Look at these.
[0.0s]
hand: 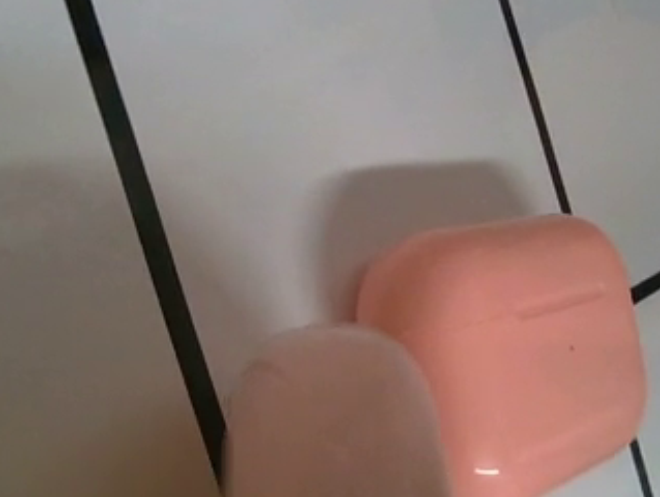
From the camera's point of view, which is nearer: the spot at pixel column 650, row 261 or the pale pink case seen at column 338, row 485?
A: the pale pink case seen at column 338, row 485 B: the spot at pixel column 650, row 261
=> A
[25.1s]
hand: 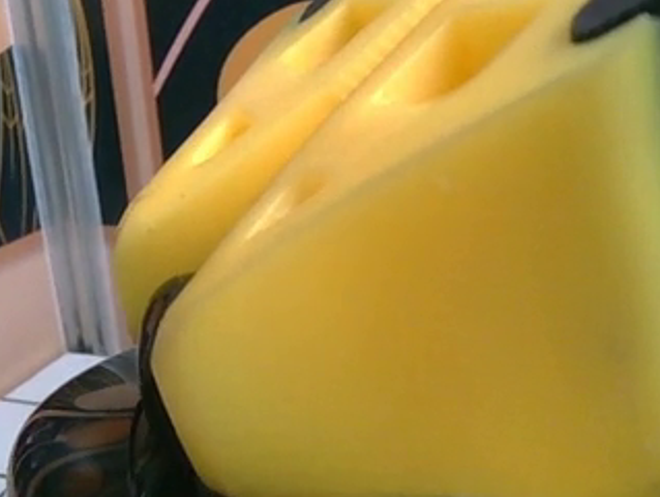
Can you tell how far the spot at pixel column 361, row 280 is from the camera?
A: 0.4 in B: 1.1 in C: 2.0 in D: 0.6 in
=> C
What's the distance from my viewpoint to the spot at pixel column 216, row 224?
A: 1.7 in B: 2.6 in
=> B
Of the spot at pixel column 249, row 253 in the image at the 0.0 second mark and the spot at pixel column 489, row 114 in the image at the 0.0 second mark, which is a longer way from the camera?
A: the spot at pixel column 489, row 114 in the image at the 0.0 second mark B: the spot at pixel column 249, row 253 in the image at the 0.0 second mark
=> A
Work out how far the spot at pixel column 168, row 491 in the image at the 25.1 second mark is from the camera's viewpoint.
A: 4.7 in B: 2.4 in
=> B
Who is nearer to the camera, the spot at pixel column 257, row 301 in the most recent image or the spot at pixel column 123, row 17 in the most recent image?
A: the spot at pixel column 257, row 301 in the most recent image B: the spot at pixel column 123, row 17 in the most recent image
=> A
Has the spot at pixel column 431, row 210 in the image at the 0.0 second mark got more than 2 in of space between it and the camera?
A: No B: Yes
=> B
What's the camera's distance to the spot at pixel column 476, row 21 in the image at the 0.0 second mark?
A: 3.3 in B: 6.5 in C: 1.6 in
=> B
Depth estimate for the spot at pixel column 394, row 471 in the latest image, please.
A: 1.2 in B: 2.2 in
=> B
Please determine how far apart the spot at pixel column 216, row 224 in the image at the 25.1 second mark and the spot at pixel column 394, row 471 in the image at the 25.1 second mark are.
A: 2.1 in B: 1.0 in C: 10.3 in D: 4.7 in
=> B
